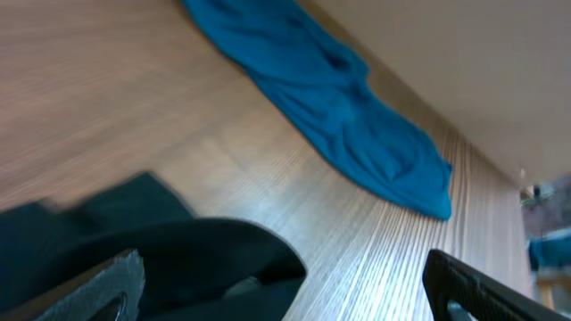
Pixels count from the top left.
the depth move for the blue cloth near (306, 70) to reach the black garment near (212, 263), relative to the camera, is closer
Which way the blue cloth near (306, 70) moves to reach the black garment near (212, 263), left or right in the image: left.
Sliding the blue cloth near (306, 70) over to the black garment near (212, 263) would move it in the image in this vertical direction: down.
